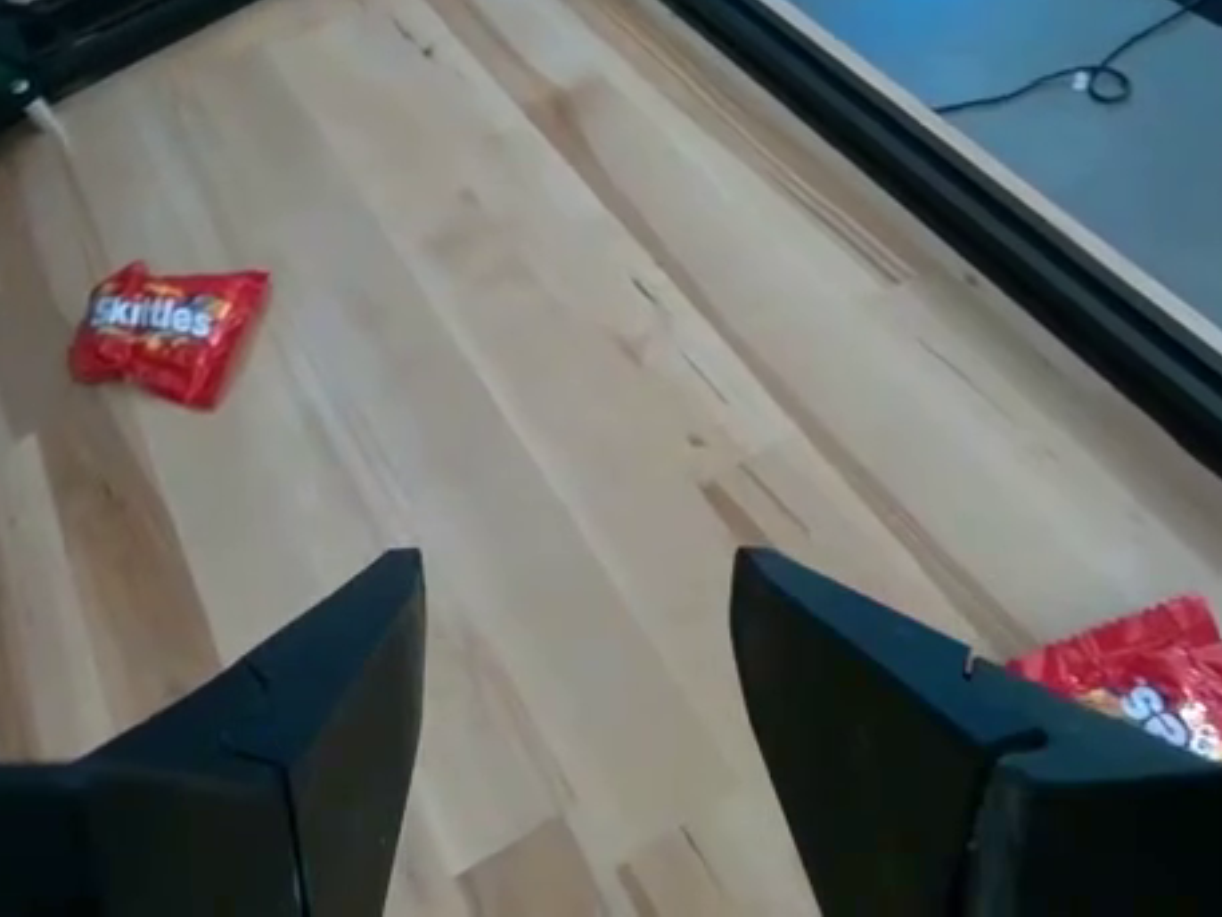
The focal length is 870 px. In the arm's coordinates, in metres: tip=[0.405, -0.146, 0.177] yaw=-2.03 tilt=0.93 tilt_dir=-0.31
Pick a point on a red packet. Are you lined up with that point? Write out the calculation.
Red packet: pixel (1148, 667)
Spot straight below the gripper: (665, 812)
Offset right in the picture: about 0.142 m
Offset up in the picture: about 0.033 m
Picture right, in the arm's axes = (cos(yaw), sin(yaw)) = (cos(-2.03), sin(-2.03)) = (-0.443, -0.896)
Picture up, in the arm's axes = (-sin(yaw), cos(yaw)) = (0.896, -0.443)
Move = offset right * picture right + offset up * picture up = 0.142 * (-0.443, -0.896) + 0.033 * (0.896, -0.443) = (-0.033, -0.142) m
Target = tip + move = (0.405, -0.146) + (-0.033, -0.142) = (0.372, -0.288) m
Length of the move = sqrt((-0.033)^2 + (-0.142)^2) = 0.146 m
Lined up (within 0.02 m)? 0.146 >= 0.02, so no
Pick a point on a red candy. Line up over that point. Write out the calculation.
Red candy: pixel (167, 324)
Spot straight below the gripper: (665, 812)
Offset right in the picture: about -0.195 m
Offset up in the picture: about 0.198 m
Picture right, in the arm's axes = (cos(yaw), sin(yaw)) = (cos(-2.03), sin(-2.03)) = (-0.443, -0.896)
Picture up, in the arm's axes = (-sin(yaw), cos(yaw)) = (0.896, -0.443)
Move = offset right * picture right + offset up * picture up = -0.195 * (-0.443, -0.896) + 0.198 * (0.896, -0.443) = (0.264, 0.087) m
Target = tip + move = (0.405, -0.146) + (0.264, 0.087) = (0.669, -0.059) m
Length of the move = sqrt(0.264^2 + 0.087^2) = 0.278 m
Already lined up (within 0.02 m)? 0.278 >= 0.02, so no
